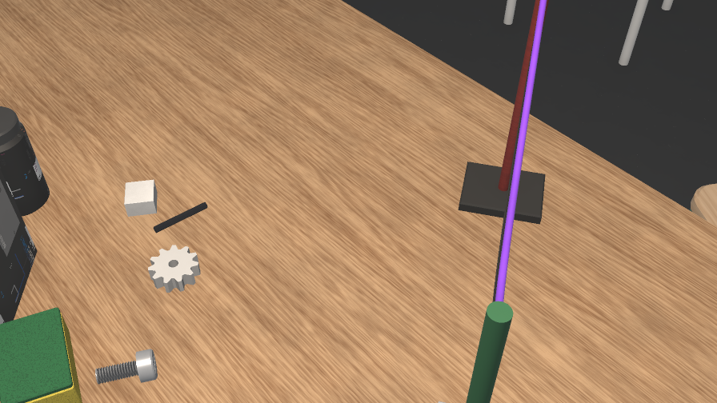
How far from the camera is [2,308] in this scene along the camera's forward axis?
2.482 feet

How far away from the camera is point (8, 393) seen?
0.676 m

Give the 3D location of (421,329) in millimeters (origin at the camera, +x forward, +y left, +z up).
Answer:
(780, -66, -134)

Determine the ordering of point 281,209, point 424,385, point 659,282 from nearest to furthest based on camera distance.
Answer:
point 424,385, point 659,282, point 281,209

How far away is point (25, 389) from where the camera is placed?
0.679 metres

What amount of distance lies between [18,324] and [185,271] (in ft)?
0.563

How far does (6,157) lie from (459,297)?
0.521 metres

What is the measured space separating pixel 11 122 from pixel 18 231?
0.121 meters

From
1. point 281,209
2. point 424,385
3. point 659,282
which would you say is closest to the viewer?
point 424,385

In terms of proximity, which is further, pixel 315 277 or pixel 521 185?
pixel 521 185

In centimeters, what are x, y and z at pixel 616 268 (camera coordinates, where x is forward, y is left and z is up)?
(84.0, -29.2, -7.6)

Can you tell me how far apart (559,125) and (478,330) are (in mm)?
1331

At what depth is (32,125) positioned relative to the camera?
1.008 metres

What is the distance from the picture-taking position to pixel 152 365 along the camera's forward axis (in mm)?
715

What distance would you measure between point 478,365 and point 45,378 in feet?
1.321

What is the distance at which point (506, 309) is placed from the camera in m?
0.521

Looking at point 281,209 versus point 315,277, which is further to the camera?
point 281,209

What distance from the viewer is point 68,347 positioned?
0.730 metres

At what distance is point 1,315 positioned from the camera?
752 millimetres

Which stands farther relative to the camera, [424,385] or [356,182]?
[356,182]

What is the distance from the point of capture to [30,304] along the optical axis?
31.38 inches

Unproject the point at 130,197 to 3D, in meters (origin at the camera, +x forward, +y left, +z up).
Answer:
(0.880, 0.270, 0.004)

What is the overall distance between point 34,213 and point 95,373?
27.0 cm
